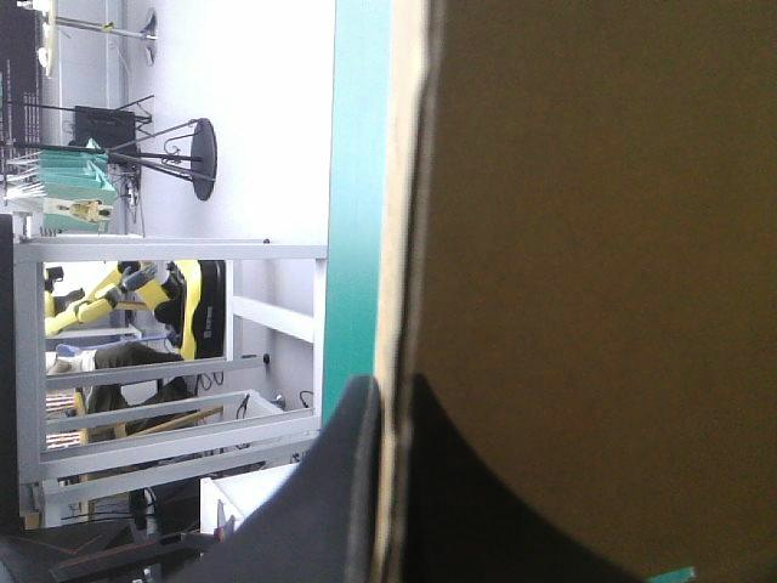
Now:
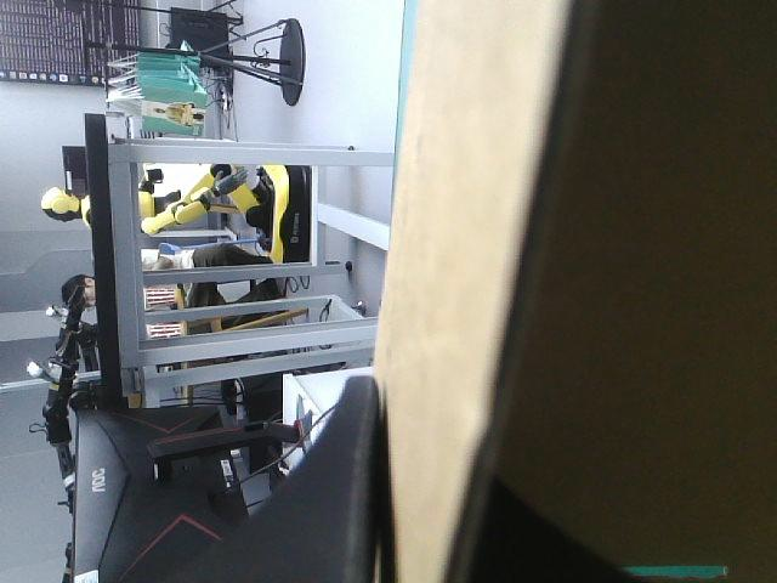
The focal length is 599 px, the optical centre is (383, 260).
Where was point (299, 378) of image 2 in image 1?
[218, 482]
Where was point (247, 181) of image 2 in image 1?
[156, 277]
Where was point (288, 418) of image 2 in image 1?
[207, 526]
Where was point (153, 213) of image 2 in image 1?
[53, 313]
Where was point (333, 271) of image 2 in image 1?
[249, 365]
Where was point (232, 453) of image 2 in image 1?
[145, 572]
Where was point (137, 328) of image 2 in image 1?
[38, 439]
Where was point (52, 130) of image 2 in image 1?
out of view
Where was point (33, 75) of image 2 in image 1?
out of view
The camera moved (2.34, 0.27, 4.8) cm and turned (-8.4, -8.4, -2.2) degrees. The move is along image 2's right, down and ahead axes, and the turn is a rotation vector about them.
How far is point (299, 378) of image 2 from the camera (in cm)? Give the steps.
Same point in image 1: (218, 482)
Lens distortion: small
Without the rotation = (218, 482) rotated by (8.4, 8.4, 2.2) degrees = (308, 377)
Disparity in x = 308 − 299 = 9 px, too small to triangulate
Depth by eye ≈ 176.6 cm
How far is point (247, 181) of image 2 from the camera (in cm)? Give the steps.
Same point in image 1: (156, 277)
Lens distortion: small
Without the rotation = (156, 277) rotated by (8.4, 8.4, 2.2) degrees = (252, 183)
Disparity in x = 252 − 247 = 5 px, too small to triangulate
Depth by eye ≈ 337.2 cm
